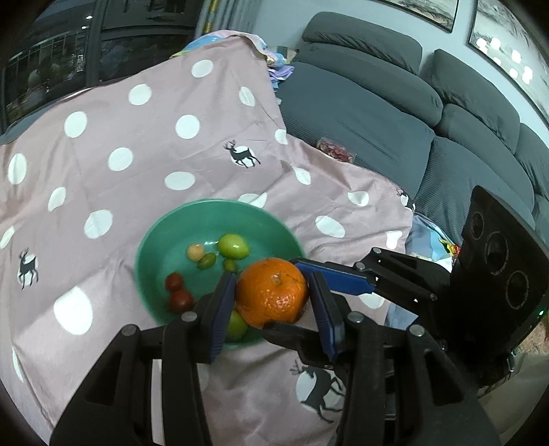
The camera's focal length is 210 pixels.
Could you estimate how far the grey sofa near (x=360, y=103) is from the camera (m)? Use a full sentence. Measured from the camera, the grey sofa near (x=360, y=103) is 0.635 metres away.
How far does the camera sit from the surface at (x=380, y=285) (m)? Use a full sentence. The depth at the surface at (x=380, y=285) is 0.130 metres.
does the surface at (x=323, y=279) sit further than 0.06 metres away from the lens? yes
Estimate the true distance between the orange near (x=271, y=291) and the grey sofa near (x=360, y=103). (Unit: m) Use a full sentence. A straight line from the orange near (x=271, y=291) to the grey sofa near (x=360, y=103) would be 0.783 metres long.
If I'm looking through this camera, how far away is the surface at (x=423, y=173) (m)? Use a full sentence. The camera sees the surface at (x=423, y=173) at a depth of 0.611 metres.
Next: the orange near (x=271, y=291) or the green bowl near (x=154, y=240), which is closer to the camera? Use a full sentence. The nearer to the camera, of the orange near (x=271, y=291) and the green bowl near (x=154, y=240), is the orange.
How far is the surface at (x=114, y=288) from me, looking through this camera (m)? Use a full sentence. The estimated depth of the surface at (x=114, y=288) from the camera is 0.214 metres.
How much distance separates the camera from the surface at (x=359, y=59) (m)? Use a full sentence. The z-distance from the camera to the surface at (x=359, y=59) is 0.627 metres.
